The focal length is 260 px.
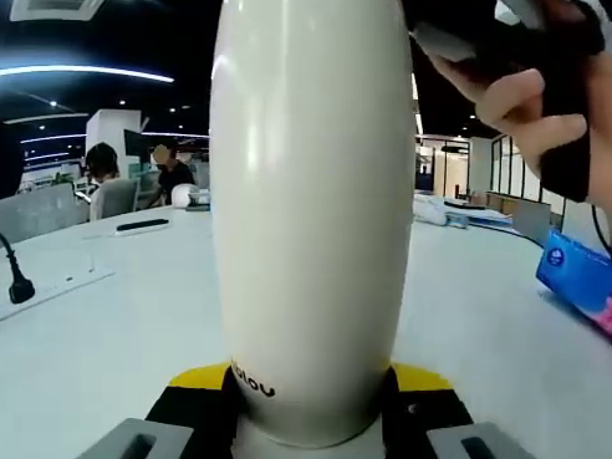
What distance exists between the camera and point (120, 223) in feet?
1.900

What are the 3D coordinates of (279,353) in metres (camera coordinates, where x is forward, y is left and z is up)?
(0.068, 0.008, -0.035)

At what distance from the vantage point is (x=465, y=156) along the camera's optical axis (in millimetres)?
4827

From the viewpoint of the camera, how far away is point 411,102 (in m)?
0.065

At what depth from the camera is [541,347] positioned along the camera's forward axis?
0.108m

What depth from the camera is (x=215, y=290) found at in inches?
8.74

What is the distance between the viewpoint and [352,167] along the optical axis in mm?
57

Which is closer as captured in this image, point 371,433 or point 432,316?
point 371,433

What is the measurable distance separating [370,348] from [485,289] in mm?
207

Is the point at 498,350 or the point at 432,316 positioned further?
the point at 432,316

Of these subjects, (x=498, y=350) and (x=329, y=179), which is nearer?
(x=329, y=179)

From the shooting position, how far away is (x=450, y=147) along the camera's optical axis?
4852mm

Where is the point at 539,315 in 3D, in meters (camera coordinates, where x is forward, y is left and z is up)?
(0.146, -0.193, -0.069)

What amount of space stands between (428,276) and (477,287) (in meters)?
0.054

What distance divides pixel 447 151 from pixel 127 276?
585.5 cm

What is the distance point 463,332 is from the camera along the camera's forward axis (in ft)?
0.479

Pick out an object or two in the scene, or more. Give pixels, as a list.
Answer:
- cable [21,290]
- white water cup [312,172]
- table [85,346]
- blue tissue pack [592,287]

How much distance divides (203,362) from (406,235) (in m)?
0.126
